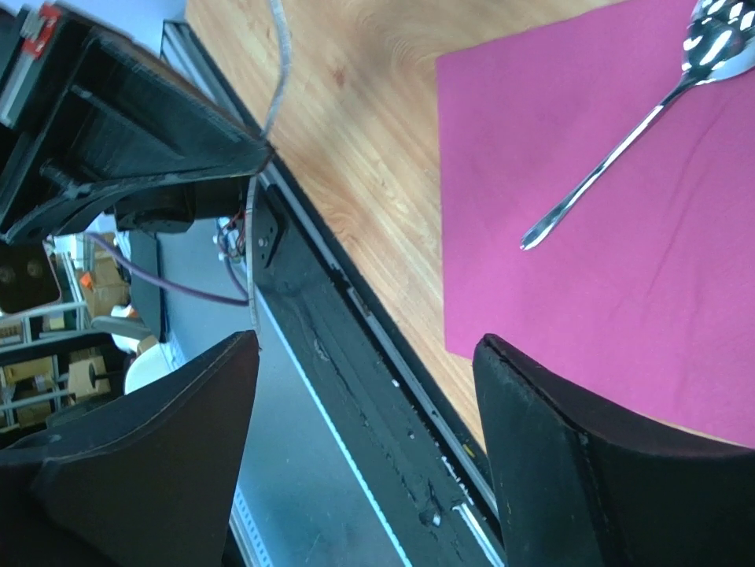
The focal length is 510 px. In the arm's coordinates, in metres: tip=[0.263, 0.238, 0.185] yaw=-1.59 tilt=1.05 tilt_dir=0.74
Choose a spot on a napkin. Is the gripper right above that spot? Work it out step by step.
Napkin: pixel (652, 304)
Going straight down, the gripper lands at: (629, 270)
Gap right in the image ~ 0.012 m
Gap up in the image ~ -0.016 m
Image right, in the arm's axes = (cos(yaw), sin(yaw)) = (cos(-1.59), sin(-1.59)) = (-0.019, -1.000)
Image up, in the arm's axes = (-sin(yaw), cos(yaw)) = (1.000, -0.019)
Move = gap right * image right + gap up * image up = 0.012 * (-0.019, -1.000) + (-0.016) * (1.000, -0.019) = (-0.016, -0.012) m
New position = tip + move = (0.263, 0.238) + (-0.016, -0.012) = (0.247, 0.226) m
Distance to move = sqrt((-0.016)**2 + (-0.012)**2) = 0.02000 m
Lined up (within 0.02 m)? 0.02000 >= 0.02, so no
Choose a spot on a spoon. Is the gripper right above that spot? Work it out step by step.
Spoon: pixel (739, 28)
Going straight down, the gripper lands at: (629, 270)
Gap right in the image ~ 0.042 m
Gap up in the image ~ 0.101 m
Image right, in the arm's axes = (cos(yaw), sin(yaw)) = (cos(-1.59), sin(-1.59)) = (-0.019, -1.000)
Image up, in the arm's axes = (-sin(yaw), cos(yaw)) = (1.000, -0.019)
Move = gap right * image right + gap up * image up = 0.042 * (-0.019, -1.000) + 0.101 * (1.000, -0.019) = (0.100, -0.044) m
New position = tip + move = (0.263, 0.238) + (0.100, -0.044) = (0.363, 0.194) m
Distance to move = sqrt(0.100**2 + (-0.044)**2) = 0.109 m
Lined up (within 0.02 m)? 0.109 >= 0.02, so no
